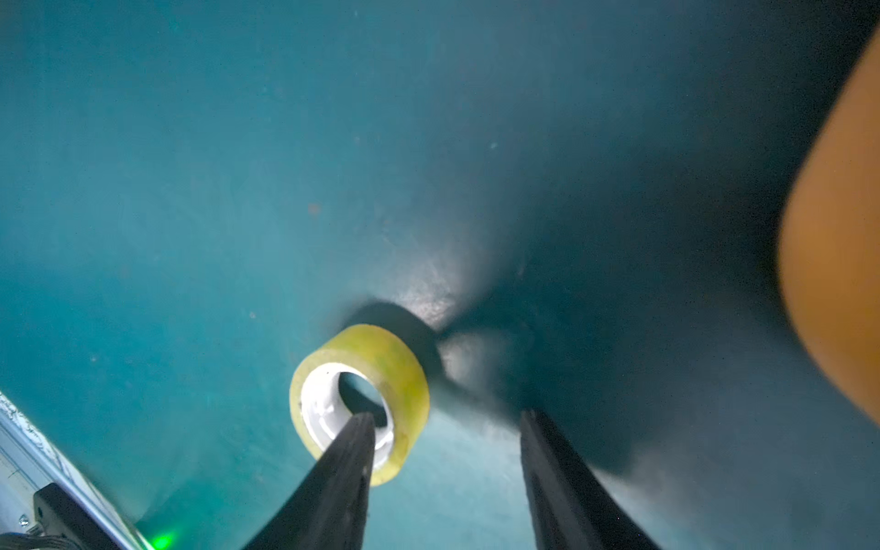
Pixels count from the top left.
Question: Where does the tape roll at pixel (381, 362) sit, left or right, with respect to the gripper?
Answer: My answer: left.

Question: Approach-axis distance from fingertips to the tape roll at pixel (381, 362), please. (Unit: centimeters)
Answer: 0.8 cm.

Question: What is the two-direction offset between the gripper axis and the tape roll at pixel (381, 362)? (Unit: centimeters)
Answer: Move 1.8 cm left and 2.3 cm up.

